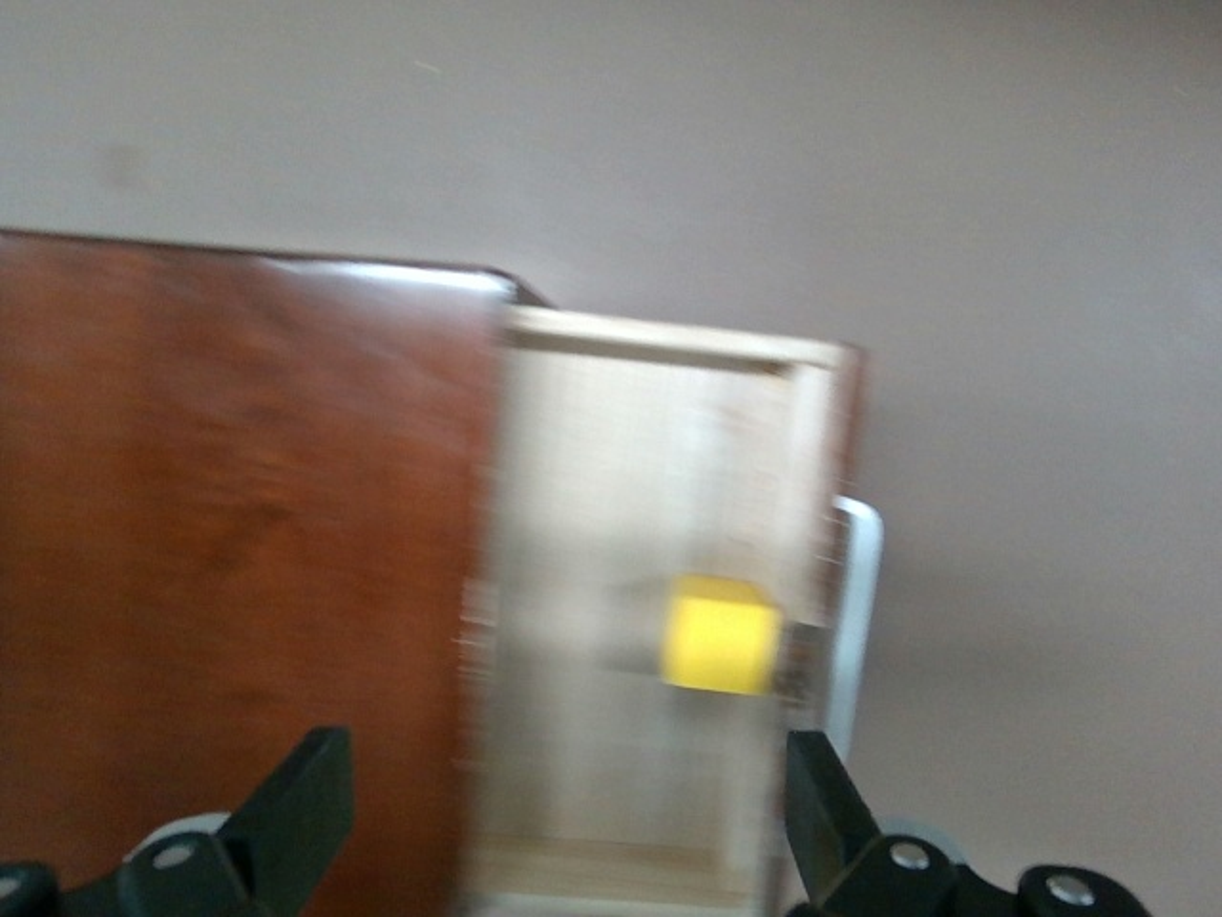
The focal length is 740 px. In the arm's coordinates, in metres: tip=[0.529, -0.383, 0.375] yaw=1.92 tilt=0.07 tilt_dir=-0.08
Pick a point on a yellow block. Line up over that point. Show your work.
Yellow block: at (722, 629)
Where the gripper would land: (612, 505)
Offset right in the image ≈ 0.056 m
Offset up in the image ≈ -0.056 m
Image right, in the arm's axes = (cos(yaw), sin(yaw)) = (cos(1.92), sin(1.92)) = (-0.342, 0.940)
Image up, in the arm's axes = (-sin(yaw), cos(yaw)) = (-0.940, -0.342)
Move = offset right × image right + offset up × image up = 0.056 × (-0.342, 0.940) + (-0.056) × (-0.940, -0.342) = (0.033, 0.072) m
Target = tip + move = (0.529, -0.383) + (0.033, 0.072) = (0.562, -0.311) m
Distance to move = √(0.033² + 0.072²) = 0.079 m
Lined up to begin with (within 0.02 m)? 0.079 ≥ 0.02, so no
